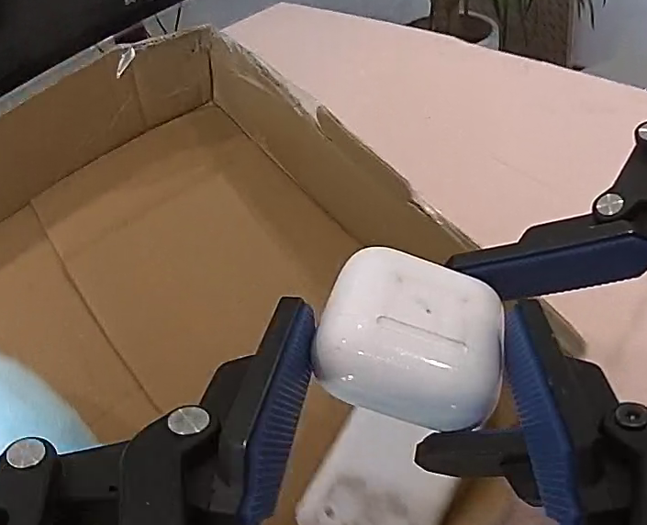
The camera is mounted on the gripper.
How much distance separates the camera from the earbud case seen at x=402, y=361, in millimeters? Approx. 97 mm.
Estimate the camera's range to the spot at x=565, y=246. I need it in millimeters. Approx. 114 mm.
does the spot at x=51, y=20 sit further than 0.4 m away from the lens Yes.
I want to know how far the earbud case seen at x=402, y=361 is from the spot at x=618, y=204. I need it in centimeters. Approx. 6.1 cm.
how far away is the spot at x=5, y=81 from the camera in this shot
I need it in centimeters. Approx. 88.0 cm.
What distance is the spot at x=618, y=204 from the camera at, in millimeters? Approx. 113 mm.
